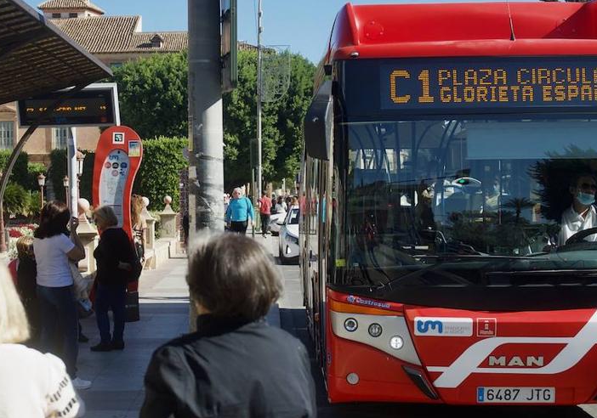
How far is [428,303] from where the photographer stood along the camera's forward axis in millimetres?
7183

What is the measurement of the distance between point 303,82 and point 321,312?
5529cm

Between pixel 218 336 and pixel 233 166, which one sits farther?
pixel 233 166

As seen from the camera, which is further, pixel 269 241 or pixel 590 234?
pixel 269 241

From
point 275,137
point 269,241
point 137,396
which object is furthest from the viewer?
point 275,137

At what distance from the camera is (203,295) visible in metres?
3.03

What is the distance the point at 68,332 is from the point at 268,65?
4449 cm

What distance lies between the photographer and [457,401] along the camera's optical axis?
23.8ft

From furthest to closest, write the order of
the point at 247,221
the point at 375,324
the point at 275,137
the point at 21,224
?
the point at 275,137, the point at 21,224, the point at 247,221, the point at 375,324

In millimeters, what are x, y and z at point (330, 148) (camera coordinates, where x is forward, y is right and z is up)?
(7491, 218, 416)

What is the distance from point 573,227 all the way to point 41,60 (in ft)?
20.0

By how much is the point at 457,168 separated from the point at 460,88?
576mm

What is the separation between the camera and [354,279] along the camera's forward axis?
287 inches

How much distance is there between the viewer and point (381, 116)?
7.41 meters

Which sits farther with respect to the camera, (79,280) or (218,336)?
(79,280)

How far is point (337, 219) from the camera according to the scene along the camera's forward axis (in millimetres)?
7400

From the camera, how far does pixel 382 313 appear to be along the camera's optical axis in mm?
7205

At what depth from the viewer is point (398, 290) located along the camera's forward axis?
7.20 meters

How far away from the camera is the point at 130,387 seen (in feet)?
32.0

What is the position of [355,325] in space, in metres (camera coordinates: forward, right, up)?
(7.26, 0.37, -0.77)

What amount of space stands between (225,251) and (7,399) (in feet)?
2.31

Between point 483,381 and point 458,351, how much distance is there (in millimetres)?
265

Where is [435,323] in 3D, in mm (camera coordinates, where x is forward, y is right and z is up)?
(7145, 888, -740)
